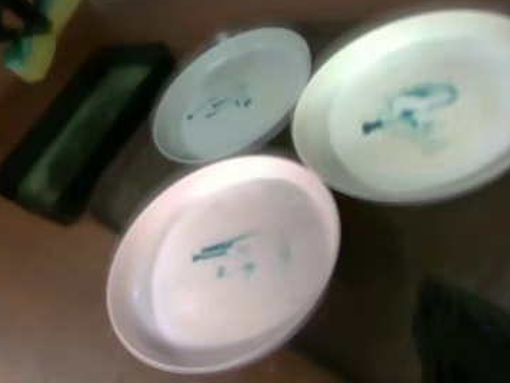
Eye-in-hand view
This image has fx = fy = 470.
How big is the sideways gap from the hand to the sponge at (x=56, y=10), and which way in meters? Format: JSON Count right as positive.
Answer: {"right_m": -0.138}
Depth estimate for the sponge at (x=56, y=10), please. [meters] Format: JSON
Answer: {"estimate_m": 0.473}
